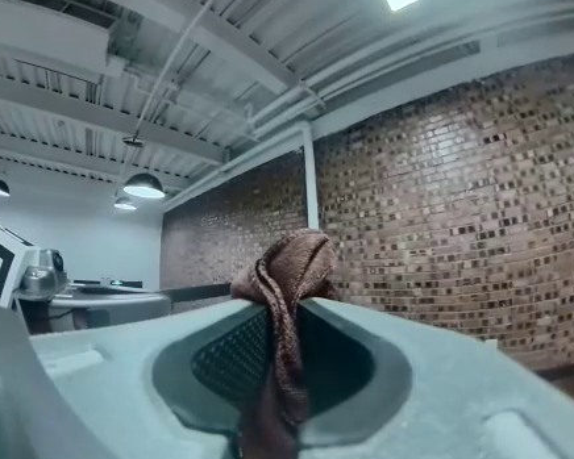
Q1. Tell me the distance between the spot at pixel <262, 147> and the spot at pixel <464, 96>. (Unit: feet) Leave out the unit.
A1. 7.2

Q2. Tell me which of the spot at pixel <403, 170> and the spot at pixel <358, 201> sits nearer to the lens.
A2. spot at pixel <403, 170>

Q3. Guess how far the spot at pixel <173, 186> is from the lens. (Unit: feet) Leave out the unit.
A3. 13.9

